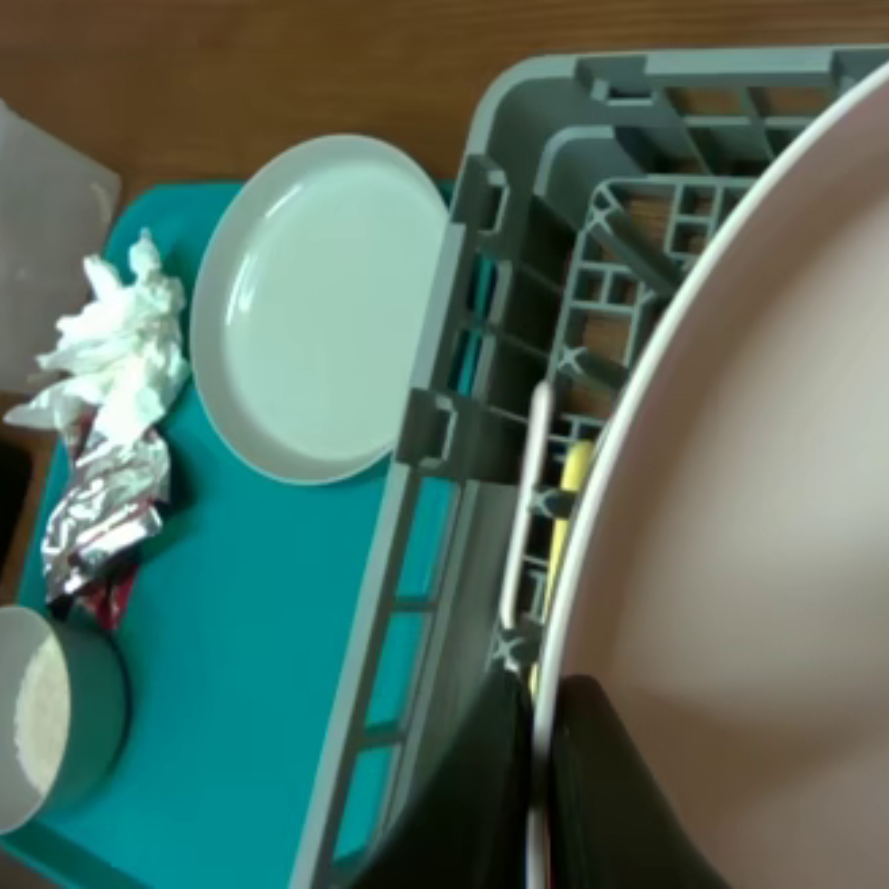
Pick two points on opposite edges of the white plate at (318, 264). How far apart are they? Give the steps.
Actual size ≈ 18.8 cm
Edge pixels: (269, 475), (348, 137)
Size in the image = √((348 - 269)² + (475 - 137)²) = 347 px
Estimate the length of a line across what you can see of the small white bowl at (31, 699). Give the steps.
Actual size ≈ 11.6 cm
Edge pixels: (31, 611), (31, 817)
Size in the image = 817 - 611 = 206 px
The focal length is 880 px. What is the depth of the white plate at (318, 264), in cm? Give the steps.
Distance from the camera = focal length × actual size / size in the image = 880 × 18.8 / 347 = 47.7 cm
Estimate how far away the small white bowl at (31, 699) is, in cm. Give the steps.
Distance from the camera = focal length × actual size / size in the image = 880 × 11.6 / 206 = 49.6 cm
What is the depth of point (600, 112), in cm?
34.5
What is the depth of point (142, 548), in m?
0.528
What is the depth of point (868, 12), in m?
0.391
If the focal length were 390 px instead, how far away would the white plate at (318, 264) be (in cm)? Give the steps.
Distance from the camera = focal length × actual size / size in the image = 390 × 18.8 / 347 = 21.1 cm
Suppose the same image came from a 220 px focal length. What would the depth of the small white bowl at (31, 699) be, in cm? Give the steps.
Distance from the camera = focal length × actual size / size in the image = 220 × 11.6 / 206 = 12.4 cm
